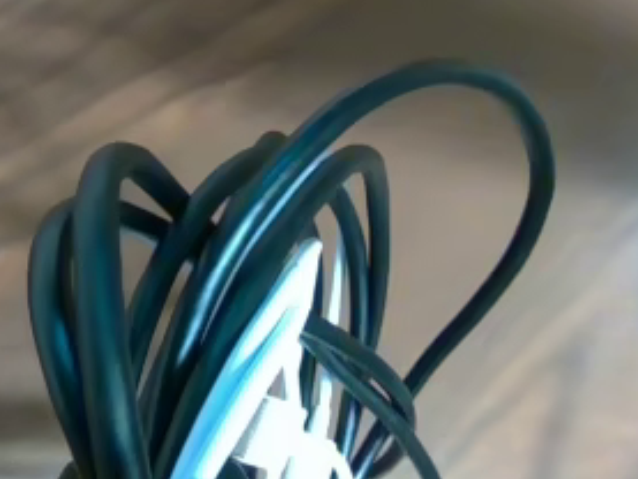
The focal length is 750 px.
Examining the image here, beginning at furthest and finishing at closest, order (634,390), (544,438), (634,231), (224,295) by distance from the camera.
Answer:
(634,231) > (634,390) > (544,438) > (224,295)

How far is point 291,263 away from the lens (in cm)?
9.8

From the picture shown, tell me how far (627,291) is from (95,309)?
349 millimetres

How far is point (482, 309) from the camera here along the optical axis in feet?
1.101

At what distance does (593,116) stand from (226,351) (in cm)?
35.1

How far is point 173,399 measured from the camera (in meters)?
0.085

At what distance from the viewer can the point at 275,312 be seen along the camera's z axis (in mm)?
93

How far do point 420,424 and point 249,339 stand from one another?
23.6 centimetres

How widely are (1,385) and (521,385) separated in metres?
0.216

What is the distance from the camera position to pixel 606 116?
15.98 inches

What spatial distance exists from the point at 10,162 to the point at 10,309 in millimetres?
55

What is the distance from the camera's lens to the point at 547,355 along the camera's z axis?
351mm

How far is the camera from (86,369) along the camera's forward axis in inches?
2.82

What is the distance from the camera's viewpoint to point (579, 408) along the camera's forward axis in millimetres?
352

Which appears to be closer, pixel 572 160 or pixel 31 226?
pixel 31 226

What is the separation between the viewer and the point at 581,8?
1.374 ft

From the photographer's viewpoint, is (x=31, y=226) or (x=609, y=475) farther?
(x=609, y=475)

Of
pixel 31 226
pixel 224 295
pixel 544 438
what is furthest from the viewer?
pixel 544 438

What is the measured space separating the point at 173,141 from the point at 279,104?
0.052m

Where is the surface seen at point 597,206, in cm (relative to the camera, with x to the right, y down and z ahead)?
(12.7, -1.5, 38.7)

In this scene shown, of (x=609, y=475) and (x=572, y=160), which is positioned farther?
(x=572, y=160)

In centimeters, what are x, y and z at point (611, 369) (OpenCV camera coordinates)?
(12.6, 5.8, 36.6)

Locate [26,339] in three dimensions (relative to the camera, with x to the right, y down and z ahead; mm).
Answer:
(-102, 35, 248)
